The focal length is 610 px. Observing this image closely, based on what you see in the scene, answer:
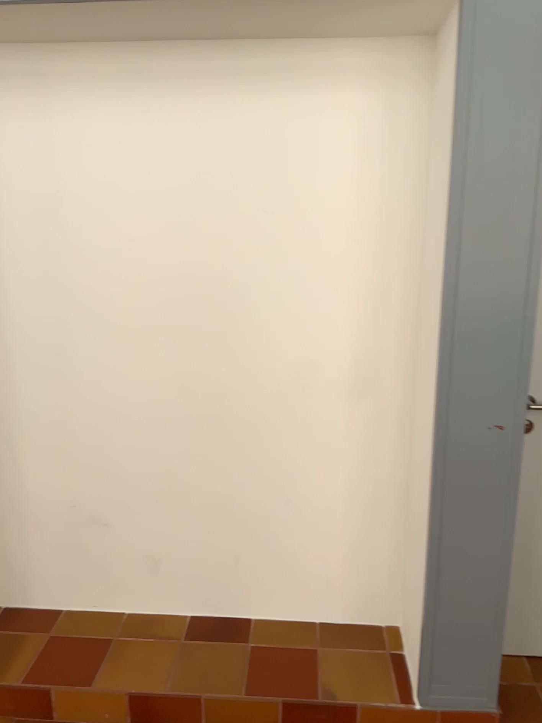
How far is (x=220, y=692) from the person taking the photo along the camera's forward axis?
198 cm

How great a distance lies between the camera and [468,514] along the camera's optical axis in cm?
180

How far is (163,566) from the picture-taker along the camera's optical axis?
2.34 meters

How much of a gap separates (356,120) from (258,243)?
50 centimetres

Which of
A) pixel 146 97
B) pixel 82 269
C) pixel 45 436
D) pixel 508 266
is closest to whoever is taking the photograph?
pixel 508 266

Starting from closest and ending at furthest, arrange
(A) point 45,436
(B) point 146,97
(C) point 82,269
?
1. (B) point 146,97
2. (C) point 82,269
3. (A) point 45,436

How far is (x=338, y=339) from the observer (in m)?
2.10

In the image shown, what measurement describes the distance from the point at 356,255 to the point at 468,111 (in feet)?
1.99

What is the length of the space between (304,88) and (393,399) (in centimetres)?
107

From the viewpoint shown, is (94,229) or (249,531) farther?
(249,531)

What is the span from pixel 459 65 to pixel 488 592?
149cm

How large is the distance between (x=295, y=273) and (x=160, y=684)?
4.71ft

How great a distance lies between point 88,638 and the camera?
2.21m

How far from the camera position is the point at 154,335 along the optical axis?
7.00 ft

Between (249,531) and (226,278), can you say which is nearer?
(226,278)

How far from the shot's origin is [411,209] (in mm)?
1968

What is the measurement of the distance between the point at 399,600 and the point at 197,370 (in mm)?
1137

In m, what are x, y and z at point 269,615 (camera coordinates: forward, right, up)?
(2.36, 0.00, -0.98)

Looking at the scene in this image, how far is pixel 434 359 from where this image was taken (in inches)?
70.4

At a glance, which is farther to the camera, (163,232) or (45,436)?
(45,436)

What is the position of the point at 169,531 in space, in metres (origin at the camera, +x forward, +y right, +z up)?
(2.31, -0.38, -0.64)

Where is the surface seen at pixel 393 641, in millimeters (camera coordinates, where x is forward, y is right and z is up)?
(2184, 436, -995)

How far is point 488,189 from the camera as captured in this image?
5.18 feet
